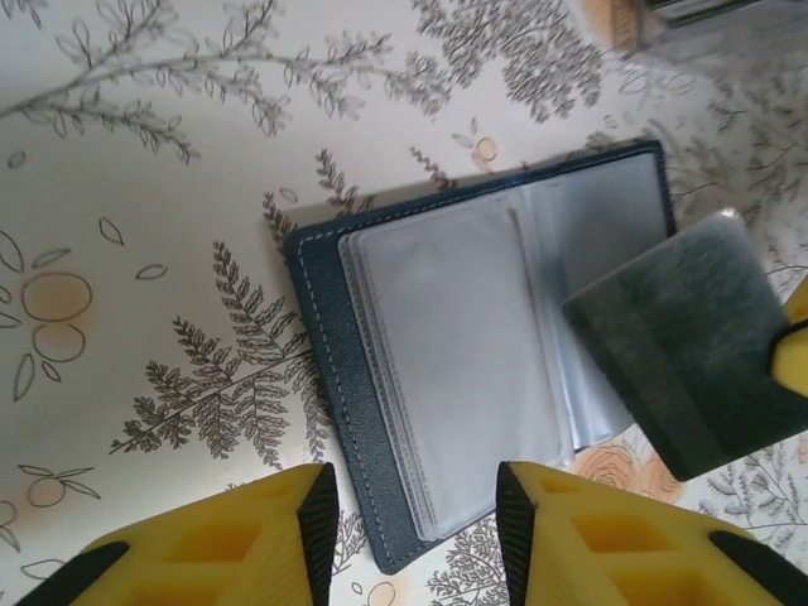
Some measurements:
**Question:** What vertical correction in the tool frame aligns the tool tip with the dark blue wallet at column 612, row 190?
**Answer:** 31 millimeters up

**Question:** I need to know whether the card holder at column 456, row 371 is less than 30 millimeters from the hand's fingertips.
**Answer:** no

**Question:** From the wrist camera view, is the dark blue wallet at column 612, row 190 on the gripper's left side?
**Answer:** no

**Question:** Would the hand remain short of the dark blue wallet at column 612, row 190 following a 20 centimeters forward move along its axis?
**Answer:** no

